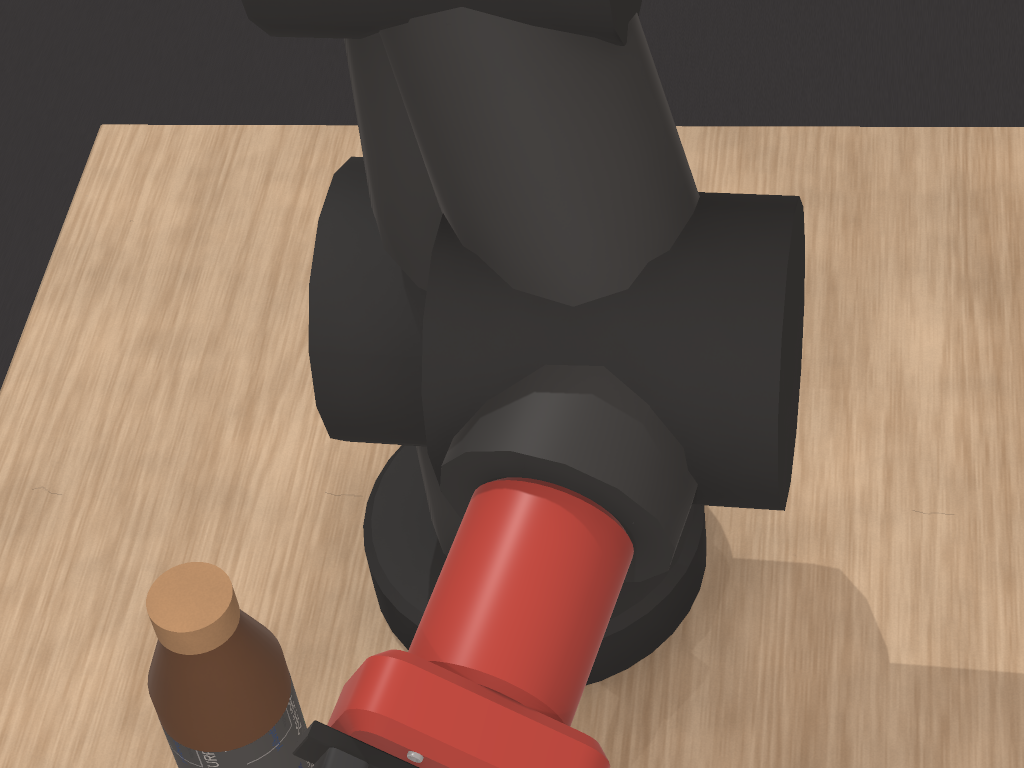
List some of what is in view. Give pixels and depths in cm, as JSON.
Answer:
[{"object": "bottle", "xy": [219, 676], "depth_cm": 75.1}]

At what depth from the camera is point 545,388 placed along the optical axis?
69.9 cm

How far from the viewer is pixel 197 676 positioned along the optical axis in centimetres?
75.0

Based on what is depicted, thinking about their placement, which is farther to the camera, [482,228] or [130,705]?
[130,705]

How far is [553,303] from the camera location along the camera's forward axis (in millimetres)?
704

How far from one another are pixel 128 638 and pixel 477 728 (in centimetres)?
30.3

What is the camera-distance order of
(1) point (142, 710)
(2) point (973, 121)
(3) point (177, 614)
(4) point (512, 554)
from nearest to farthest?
1. (4) point (512, 554)
2. (3) point (177, 614)
3. (1) point (142, 710)
4. (2) point (973, 121)

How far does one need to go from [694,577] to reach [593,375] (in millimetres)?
209

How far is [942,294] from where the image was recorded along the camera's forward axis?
1.002 meters

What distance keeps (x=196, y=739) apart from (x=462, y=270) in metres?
0.195

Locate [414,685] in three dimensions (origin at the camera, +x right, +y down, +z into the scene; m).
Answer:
(-0.029, 0.091, 0.654)

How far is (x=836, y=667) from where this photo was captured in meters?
0.870

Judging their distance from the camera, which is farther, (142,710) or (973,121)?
(973,121)

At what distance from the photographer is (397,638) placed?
0.902 metres

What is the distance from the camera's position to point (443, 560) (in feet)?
2.897

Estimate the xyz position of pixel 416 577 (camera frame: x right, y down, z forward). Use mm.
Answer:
(-38, 78, 878)

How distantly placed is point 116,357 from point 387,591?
226 mm

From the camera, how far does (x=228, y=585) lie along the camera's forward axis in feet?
2.444
